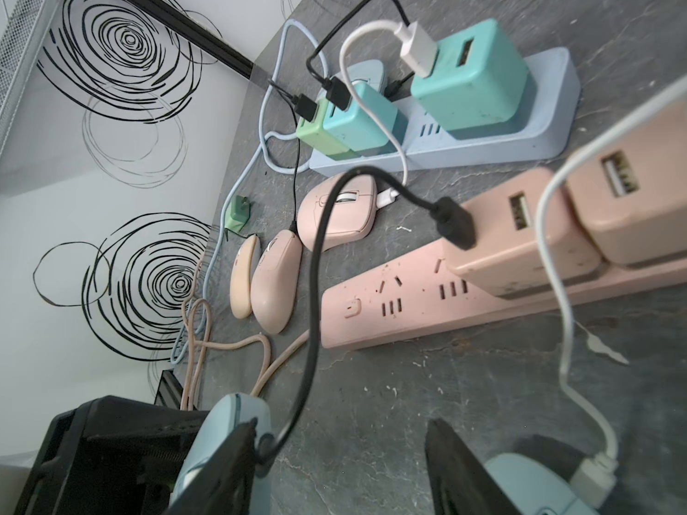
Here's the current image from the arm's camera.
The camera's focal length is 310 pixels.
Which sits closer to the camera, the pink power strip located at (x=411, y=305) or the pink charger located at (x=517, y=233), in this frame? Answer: pink charger
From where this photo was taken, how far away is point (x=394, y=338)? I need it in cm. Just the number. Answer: 19.9
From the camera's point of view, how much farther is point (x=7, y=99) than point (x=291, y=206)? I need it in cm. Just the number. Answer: 12.8
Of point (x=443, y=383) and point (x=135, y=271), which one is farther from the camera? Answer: point (x=135, y=271)
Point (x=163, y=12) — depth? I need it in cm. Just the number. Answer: 69.1
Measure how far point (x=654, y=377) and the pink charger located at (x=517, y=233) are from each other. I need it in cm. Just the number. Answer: 8.4
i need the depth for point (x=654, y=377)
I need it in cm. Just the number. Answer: 11.8
